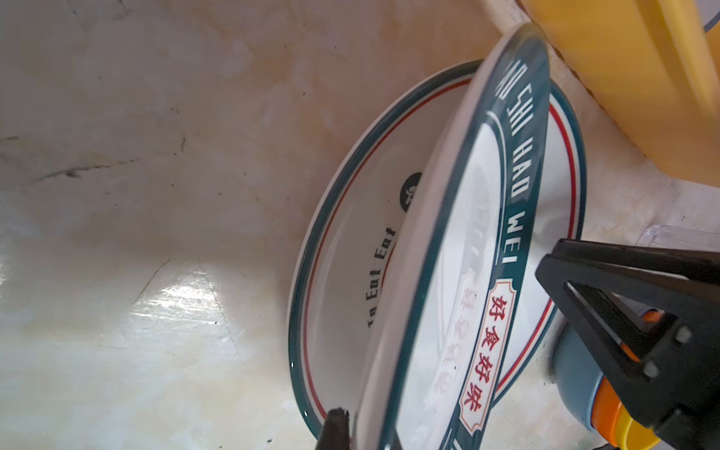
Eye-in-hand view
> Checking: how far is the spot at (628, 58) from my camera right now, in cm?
15.2 cm
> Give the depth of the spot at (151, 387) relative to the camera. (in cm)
12.6 cm
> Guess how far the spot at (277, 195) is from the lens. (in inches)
5.2 in
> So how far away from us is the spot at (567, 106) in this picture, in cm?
17.5 cm
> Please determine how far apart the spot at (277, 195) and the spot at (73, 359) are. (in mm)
84 mm
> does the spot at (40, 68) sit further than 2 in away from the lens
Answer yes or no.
yes
